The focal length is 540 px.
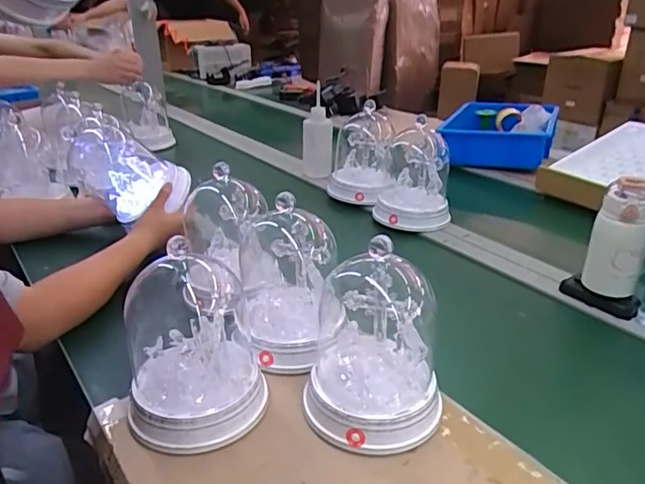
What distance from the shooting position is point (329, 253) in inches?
27.65

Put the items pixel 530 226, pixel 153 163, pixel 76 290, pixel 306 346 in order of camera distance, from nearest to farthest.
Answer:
pixel 306 346
pixel 76 290
pixel 153 163
pixel 530 226

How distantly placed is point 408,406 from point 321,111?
0.842 meters

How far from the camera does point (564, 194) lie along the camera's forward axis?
1.213m

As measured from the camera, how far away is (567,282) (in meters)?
0.826

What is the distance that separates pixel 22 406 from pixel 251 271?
44.7cm

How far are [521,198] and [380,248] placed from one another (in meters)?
0.834

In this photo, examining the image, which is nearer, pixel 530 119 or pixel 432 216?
pixel 432 216

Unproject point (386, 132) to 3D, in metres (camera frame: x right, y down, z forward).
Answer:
(0.138, -0.236, 1.161)

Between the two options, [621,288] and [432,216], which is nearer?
[621,288]

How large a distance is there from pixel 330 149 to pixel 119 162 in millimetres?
578

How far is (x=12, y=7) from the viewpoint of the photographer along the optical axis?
43.1cm

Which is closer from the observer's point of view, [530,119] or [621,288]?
[621,288]

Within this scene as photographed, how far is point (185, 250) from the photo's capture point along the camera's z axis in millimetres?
523

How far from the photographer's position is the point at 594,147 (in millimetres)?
1292

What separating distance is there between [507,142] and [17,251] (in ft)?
3.652

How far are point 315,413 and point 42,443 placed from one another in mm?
496

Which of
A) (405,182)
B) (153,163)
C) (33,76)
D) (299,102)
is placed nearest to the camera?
(153,163)

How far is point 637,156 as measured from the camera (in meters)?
1.225

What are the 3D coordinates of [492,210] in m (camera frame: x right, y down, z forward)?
(0.397, -0.073, 1.256)

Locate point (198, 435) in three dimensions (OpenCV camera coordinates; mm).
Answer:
(-126, 198, 549)

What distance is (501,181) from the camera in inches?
48.45

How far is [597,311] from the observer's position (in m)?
0.802
